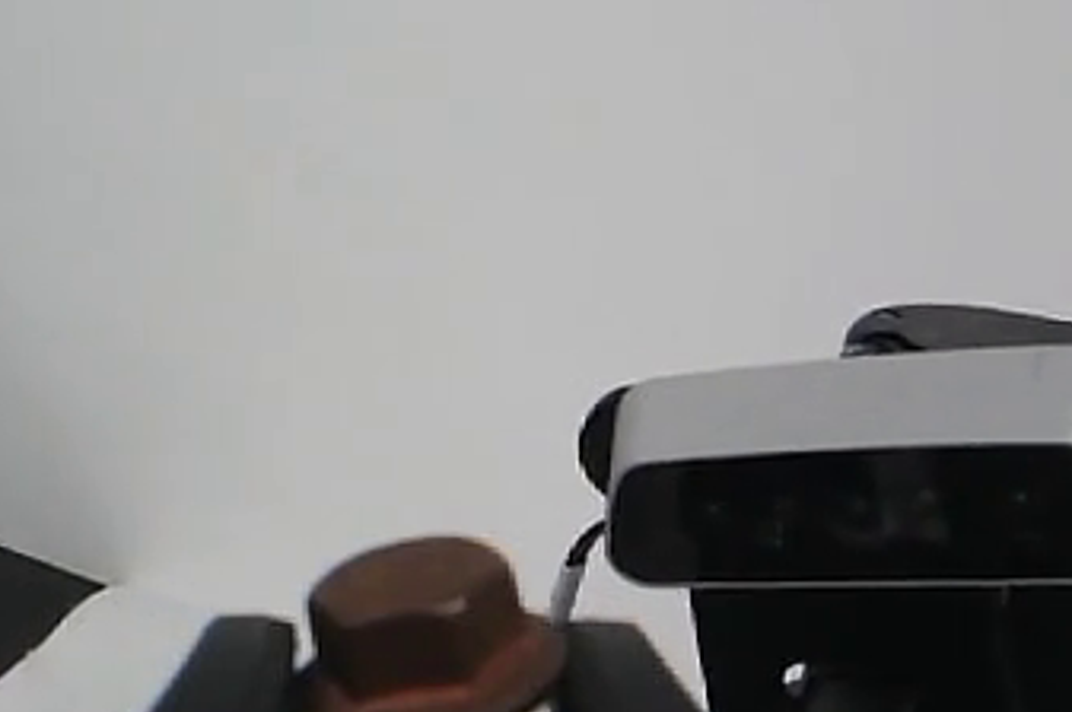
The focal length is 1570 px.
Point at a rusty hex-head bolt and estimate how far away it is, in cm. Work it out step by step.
Location: (431, 646)
Edges: (309, 672), (532, 616)
Apparent size = √((532 - 309)² + (672 - 616)²) = 230 px
Actual size ≈ 1.6 cm
Distance = focal length × actual size / apparent size = 1570 × 1.6 / 230 = 10.9 cm
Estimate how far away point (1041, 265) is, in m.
0.612
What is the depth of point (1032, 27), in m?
0.585
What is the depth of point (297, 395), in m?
0.728
